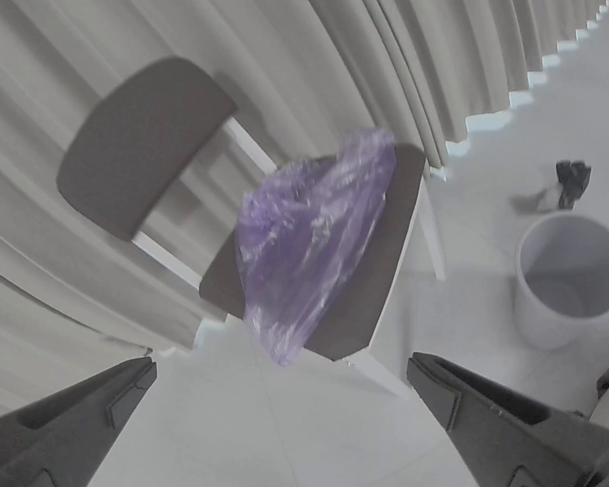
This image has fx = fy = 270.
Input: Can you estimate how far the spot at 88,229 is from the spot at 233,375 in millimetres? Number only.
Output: 664
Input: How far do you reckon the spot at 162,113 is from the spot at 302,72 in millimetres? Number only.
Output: 399
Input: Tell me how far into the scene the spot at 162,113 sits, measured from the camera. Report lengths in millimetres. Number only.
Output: 447
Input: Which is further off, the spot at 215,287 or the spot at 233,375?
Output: spot at 233,375
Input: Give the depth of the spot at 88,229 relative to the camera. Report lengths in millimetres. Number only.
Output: 639
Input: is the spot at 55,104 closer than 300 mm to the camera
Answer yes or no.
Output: no
